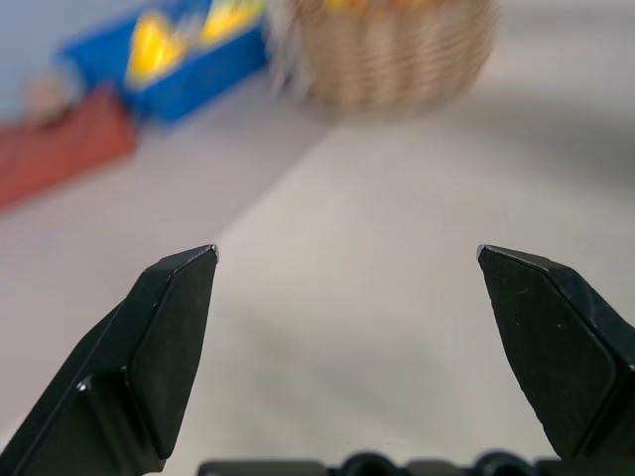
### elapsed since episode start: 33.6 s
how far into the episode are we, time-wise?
33.6 s

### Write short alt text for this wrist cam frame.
An open black gripper over a pale surface, with a blurry wicker basket and a blue container in the background.

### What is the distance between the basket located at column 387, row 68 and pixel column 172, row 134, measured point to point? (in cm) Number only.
24.1

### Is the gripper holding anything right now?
No, there's nothing between the fingers.

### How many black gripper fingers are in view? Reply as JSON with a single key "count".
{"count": 2}

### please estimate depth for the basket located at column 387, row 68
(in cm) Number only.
32.5

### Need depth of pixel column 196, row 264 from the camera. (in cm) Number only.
8.7

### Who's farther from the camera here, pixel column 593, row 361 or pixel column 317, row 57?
pixel column 317, row 57

